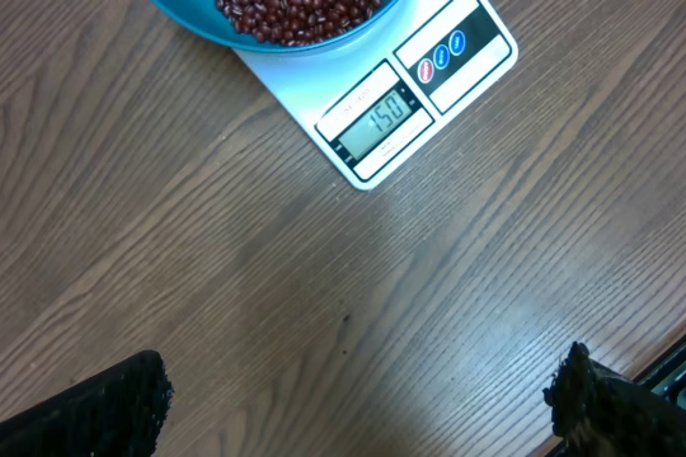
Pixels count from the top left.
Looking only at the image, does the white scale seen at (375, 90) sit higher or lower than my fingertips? higher
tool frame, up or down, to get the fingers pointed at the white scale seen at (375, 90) up
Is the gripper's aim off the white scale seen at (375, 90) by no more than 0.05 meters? yes
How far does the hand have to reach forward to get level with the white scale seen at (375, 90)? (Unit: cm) around 22.7 centimeters
